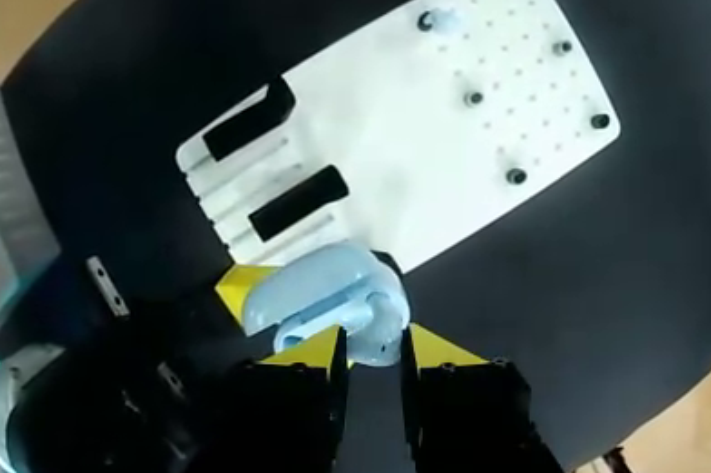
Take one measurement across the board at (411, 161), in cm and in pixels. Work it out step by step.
Real span ≈ 15.8 cm
Endpoints: (340, 41), (459, 240)
Span in the image = √((459 - 340)² + (240 - 41)²) = 232 px
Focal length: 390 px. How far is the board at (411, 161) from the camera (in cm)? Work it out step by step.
Depth = focal length × real span / span in the image = 390 × 15.8 / 232 = 26.6 cm
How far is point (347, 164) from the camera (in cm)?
25.2
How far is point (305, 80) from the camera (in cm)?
24.4
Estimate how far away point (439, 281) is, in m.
0.270
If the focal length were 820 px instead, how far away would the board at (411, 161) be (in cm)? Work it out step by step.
Depth = focal length × real span / span in the image = 820 × 15.8 / 232 = 55.8 cm
